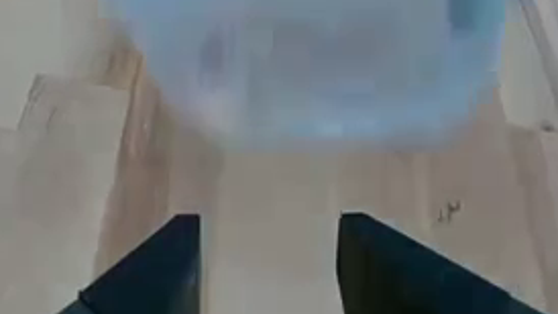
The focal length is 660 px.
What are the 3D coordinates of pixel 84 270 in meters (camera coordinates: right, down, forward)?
(-0.074, 0.043, 0.244)

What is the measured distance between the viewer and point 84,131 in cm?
27.9

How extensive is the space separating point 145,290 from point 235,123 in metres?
0.225

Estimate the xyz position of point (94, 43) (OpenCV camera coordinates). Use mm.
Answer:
(-89, -54, 308)

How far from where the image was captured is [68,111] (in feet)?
0.930

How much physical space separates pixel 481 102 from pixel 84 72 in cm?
19.2

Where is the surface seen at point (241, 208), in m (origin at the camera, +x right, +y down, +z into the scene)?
(-0.016, 0.021, 0.273)

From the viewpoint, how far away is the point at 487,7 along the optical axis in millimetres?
242

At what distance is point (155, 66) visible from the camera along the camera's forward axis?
1.007 feet

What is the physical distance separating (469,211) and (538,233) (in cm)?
3.0

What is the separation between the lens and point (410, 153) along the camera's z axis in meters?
0.306

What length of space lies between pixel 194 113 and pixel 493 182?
0.137 m

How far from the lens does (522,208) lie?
0.979 ft

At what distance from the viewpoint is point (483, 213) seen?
0.293 m

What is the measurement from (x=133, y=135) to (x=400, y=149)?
0.120 m

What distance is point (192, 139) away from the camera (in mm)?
288

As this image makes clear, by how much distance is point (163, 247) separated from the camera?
3.50 inches
